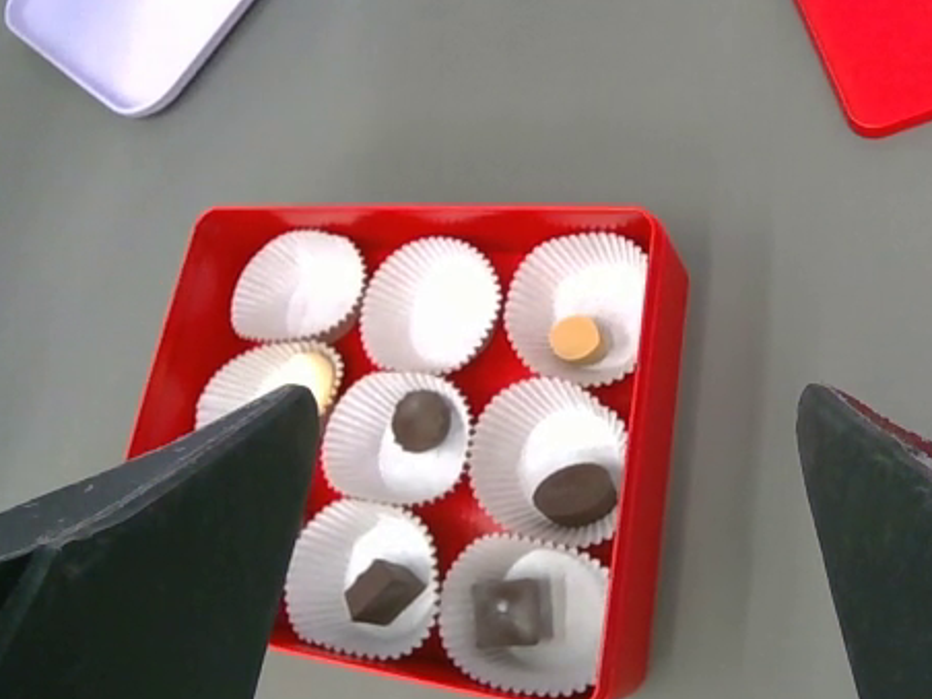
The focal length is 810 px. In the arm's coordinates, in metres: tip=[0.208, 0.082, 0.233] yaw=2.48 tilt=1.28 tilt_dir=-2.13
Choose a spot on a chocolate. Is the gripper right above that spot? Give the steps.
Chocolate: pixel (578, 495)
Spot straight below the gripper: (723, 528)
Offset right in the picture ≈ -0.059 m
Offset up in the picture ≈ 0.014 m
Picture right, in the arm's axes = (cos(yaw), sin(yaw)) = (cos(2.48), sin(2.48)) = (-0.789, 0.614)
Picture up, in the arm's axes = (-sin(yaw), cos(yaw)) = (-0.614, -0.789)
Move = offset right · picture right + offset up · picture up = -0.059 · (-0.789, 0.614) + 0.014 · (-0.614, -0.789) = (0.038, -0.047) m
Goal = tip + move = (0.208, 0.082) + (0.038, -0.047) = (0.246, 0.035) m
Distance to move = √(0.038² + (-0.047)²) = 0.060 m
Lined up (within 0.02 m)? 0.060 ≥ 0.02, so no
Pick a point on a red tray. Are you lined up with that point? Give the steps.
Red tray: pixel (196, 345)
Spot straight below the gripper: (723, 528)
Offset right in the picture ≈ -0.260 m
Offset up in the picture ≈ 0.094 m
Picture right, in the arm's axes = (cos(yaw), sin(yaw)) = (cos(2.48), sin(2.48)) = (-0.789, 0.614)
Picture up, in the arm's axes = (-sin(yaw), cos(yaw)) = (-0.614, -0.789)
Move = offset right · picture right + offset up · picture up = -0.260 · (-0.789, 0.614) + 0.094 · (-0.614, -0.789) = (0.147, -0.234) m
Goal = tip + move = (0.208, 0.082) + (0.147, -0.234) = (0.355, -0.152) m
Distance to move = √(0.147² + (-0.234)²) = 0.276 m
Lined up (within 0.02 m)? 0.276 ≥ 0.02, so no
